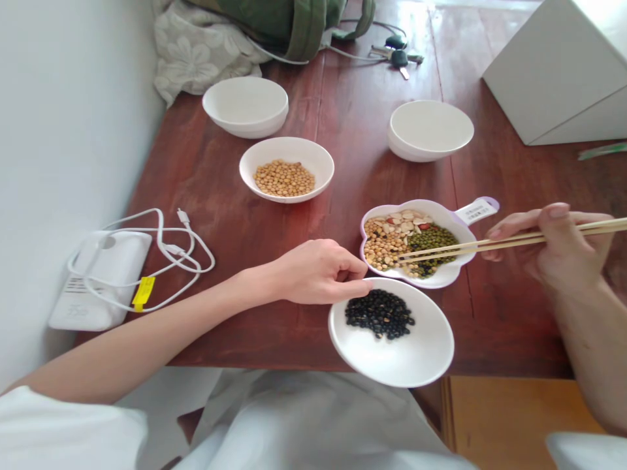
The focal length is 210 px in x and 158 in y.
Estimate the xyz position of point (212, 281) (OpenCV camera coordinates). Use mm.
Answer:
(-132, 80, 279)

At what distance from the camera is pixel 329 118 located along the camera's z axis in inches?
13.82

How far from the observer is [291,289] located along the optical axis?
0.696ft

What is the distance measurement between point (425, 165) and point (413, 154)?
0.201 ft

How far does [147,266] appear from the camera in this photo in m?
0.284

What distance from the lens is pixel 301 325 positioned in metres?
0.260

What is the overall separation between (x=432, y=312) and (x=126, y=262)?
1.194 ft

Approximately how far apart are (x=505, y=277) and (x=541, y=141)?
30.5cm

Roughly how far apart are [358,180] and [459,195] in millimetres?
159

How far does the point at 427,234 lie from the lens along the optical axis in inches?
10.64

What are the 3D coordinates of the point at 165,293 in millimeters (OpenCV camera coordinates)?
(-189, 99, 275)

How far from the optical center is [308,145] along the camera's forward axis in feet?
0.897

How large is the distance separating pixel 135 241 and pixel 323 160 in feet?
0.913

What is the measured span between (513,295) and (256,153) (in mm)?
426

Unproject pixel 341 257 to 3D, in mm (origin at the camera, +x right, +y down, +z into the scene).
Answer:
(29, 31, 212)

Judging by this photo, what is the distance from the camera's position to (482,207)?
0.260m

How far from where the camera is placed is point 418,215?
0.921 ft

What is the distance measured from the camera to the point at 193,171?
0.320 m
